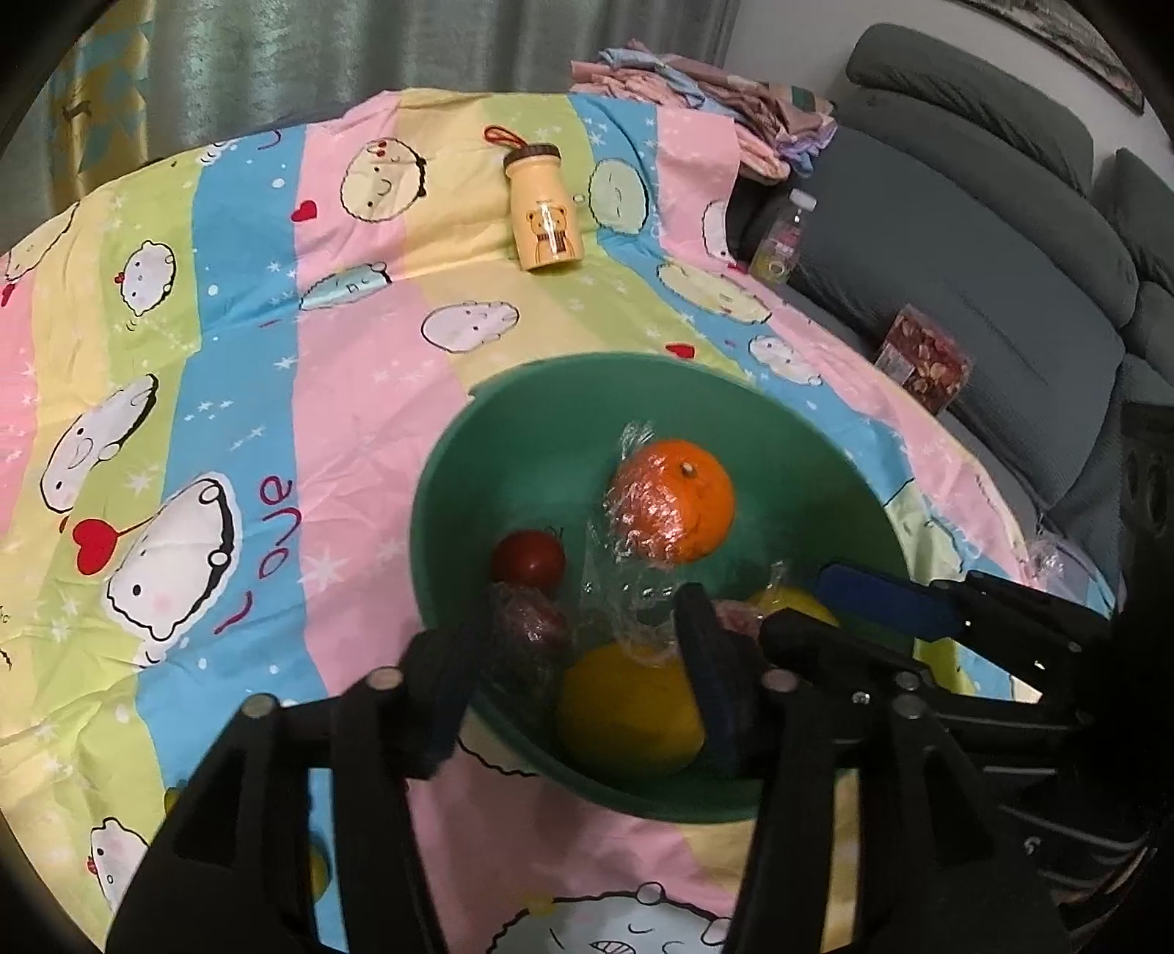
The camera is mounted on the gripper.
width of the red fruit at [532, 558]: 33 mm
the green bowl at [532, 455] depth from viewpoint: 213 mm
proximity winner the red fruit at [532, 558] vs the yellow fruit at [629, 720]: the yellow fruit
